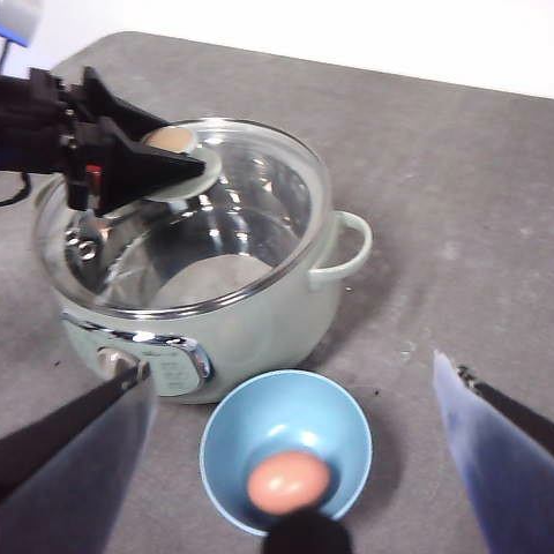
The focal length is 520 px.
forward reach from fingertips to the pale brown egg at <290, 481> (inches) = 7
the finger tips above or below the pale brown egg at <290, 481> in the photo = above
